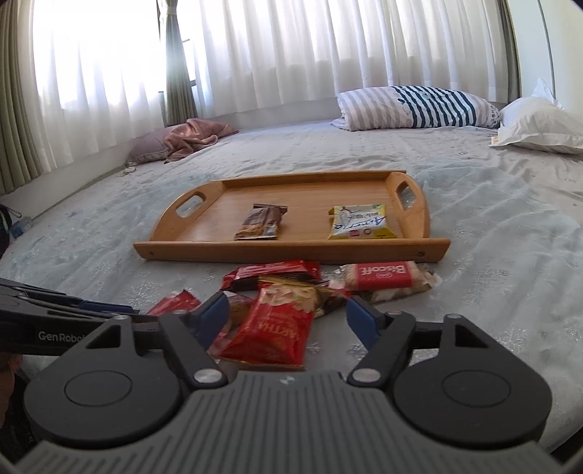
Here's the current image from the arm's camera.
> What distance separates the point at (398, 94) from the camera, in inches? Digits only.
46.2
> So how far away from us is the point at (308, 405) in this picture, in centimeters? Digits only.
4.7
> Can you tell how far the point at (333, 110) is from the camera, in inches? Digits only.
63.0
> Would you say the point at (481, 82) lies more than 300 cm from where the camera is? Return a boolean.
False
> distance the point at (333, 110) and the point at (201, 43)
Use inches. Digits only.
41.1
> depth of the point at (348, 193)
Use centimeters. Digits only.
42.1
